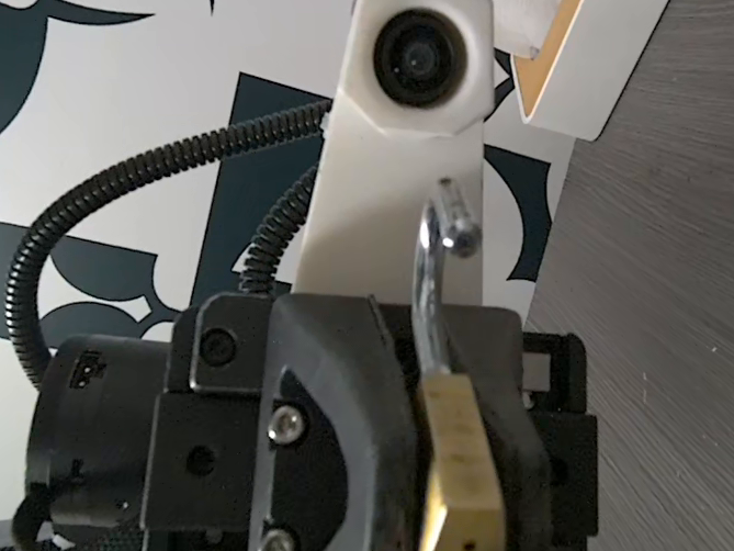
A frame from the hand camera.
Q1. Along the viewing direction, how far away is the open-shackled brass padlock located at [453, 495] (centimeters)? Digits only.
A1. 8

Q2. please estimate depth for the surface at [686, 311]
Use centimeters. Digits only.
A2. 40

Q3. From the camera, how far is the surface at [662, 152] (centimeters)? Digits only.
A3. 46

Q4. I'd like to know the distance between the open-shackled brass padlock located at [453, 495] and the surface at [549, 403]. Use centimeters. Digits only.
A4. 11

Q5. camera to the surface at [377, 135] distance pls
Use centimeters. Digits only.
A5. 17

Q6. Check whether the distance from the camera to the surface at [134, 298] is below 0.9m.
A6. yep

